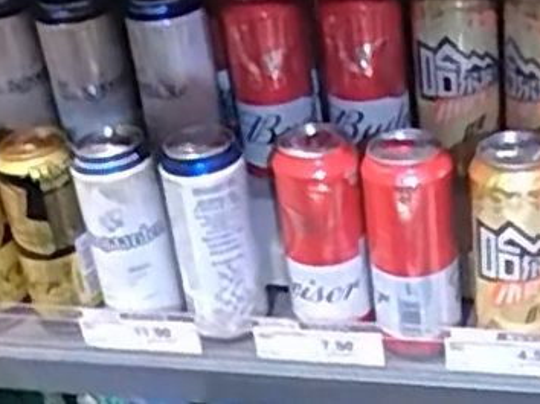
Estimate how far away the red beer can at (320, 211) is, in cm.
75.1
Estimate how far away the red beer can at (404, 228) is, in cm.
72.8
